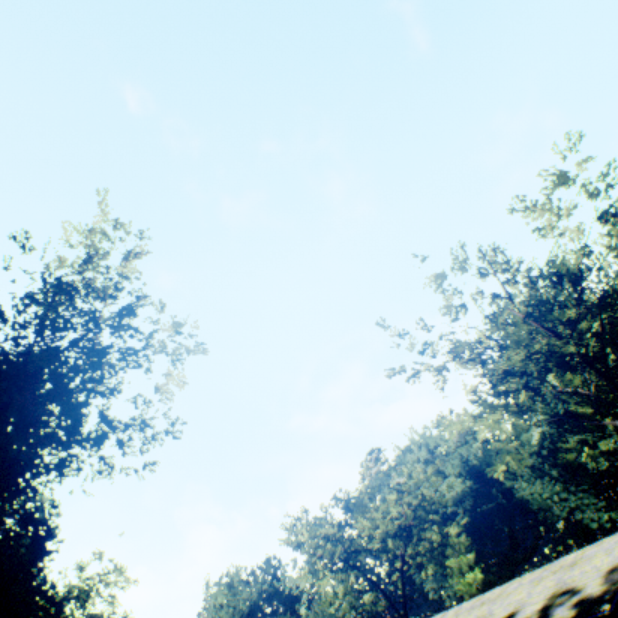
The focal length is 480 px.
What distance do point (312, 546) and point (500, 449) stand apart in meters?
31.0

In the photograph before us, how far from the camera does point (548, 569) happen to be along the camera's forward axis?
73.1 feet

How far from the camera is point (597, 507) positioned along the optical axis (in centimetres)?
5757

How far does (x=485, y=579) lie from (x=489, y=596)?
47.5 m

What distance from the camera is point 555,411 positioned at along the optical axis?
181 ft

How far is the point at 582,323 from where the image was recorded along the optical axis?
3009 centimetres

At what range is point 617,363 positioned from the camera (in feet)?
176

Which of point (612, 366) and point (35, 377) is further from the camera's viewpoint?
point (612, 366)

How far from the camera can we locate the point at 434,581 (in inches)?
2956

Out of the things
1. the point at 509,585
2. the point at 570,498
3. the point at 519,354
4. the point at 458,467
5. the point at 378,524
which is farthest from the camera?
the point at 458,467

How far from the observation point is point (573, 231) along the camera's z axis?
28759 millimetres

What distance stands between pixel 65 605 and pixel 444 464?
55124mm

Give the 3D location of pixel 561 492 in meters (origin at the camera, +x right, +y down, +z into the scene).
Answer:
(32.52, 23.98, 61.88)

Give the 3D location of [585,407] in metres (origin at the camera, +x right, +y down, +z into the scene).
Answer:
(21.26, 7.75, 37.48)

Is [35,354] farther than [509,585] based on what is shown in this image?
No

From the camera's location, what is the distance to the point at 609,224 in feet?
93.8

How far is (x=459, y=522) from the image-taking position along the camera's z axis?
70.2 meters

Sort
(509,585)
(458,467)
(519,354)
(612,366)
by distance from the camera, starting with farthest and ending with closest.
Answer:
(458,467), (612,366), (519,354), (509,585)

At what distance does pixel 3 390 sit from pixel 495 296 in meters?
25.9

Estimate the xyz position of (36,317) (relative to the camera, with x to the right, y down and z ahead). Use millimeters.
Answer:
(-9780, 355, 16820)

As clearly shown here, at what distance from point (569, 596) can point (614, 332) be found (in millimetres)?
14367

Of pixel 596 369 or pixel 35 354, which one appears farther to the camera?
pixel 596 369

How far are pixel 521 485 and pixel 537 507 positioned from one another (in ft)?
11.4
